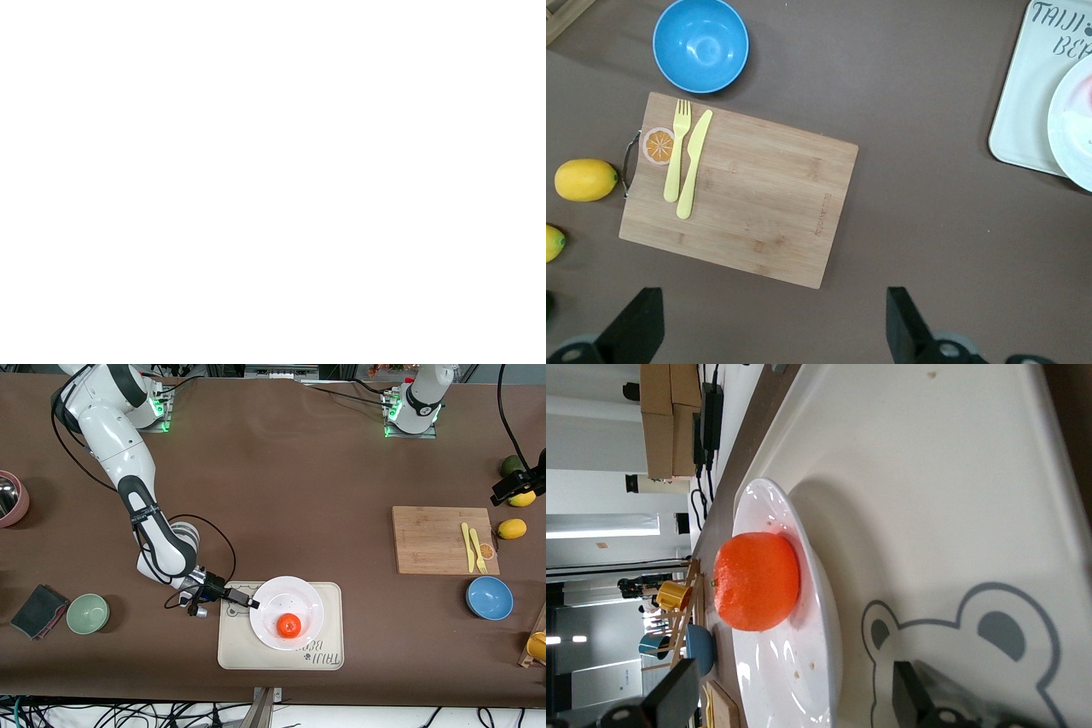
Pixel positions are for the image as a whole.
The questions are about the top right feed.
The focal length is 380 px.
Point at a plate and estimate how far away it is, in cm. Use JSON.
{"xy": [1074, 138], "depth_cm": 58.6}
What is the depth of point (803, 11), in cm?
57.6
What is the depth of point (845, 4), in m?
0.574
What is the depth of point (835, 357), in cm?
62.1
